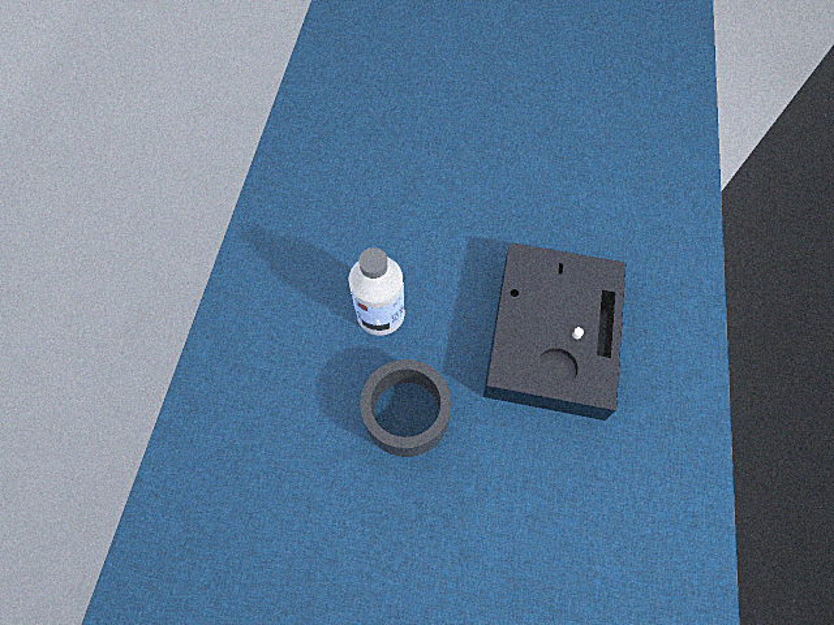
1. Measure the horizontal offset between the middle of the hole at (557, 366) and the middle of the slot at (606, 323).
~8.1 centimetres
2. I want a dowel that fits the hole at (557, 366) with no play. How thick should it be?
~4.5 centimetres
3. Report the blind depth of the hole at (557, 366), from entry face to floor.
~1.0 centimetres
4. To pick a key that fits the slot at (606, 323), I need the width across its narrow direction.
~1.6 centimetres
